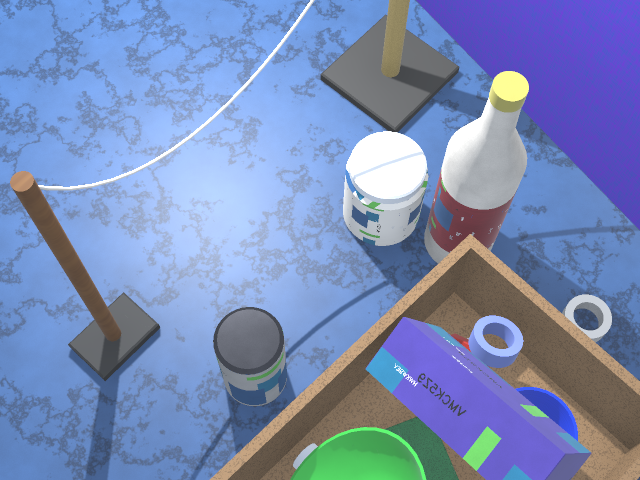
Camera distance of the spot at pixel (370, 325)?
38.9 inches
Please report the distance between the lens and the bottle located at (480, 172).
32.8 inches
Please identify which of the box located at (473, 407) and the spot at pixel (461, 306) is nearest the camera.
The box located at (473, 407)
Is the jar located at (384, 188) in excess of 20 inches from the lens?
Yes
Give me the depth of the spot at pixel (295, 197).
41.4 inches
